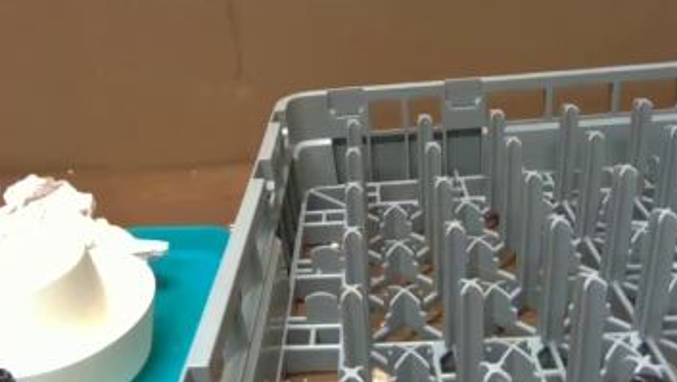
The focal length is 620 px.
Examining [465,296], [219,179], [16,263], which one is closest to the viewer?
[465,296]

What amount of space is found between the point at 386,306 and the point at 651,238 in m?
0.153

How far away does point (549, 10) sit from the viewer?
0.554 metres

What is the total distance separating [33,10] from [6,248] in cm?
33.8

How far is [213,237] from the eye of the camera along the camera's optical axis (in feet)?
1.616

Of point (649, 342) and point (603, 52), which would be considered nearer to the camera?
point (649, 342)

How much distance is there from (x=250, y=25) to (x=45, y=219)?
0.254 metres

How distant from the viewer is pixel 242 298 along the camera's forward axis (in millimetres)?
286

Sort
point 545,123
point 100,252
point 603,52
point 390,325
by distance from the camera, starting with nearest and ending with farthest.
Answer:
point 390,325, point 100,252, point 545,123, point 603,52

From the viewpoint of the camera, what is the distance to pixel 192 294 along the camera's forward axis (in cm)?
44.0

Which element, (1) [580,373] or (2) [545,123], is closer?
(1) [580,373]

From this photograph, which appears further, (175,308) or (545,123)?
(545,123)

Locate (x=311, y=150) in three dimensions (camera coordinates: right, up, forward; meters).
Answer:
(-0.022, 0.032, 0.497)

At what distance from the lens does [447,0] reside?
556 millimetres

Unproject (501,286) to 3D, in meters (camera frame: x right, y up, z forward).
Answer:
(0.105, -0.062, 0.409)

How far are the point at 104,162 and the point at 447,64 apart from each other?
1.229 feet

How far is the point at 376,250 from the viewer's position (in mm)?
448

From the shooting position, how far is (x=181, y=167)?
25.91 inches

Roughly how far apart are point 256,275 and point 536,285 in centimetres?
18.9

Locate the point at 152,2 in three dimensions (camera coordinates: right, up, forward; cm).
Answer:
(-17.6, 17.7, 57.7)

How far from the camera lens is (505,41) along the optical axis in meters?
0.569

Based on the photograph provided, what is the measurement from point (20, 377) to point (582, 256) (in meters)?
0.351

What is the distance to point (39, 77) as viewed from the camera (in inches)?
24.54
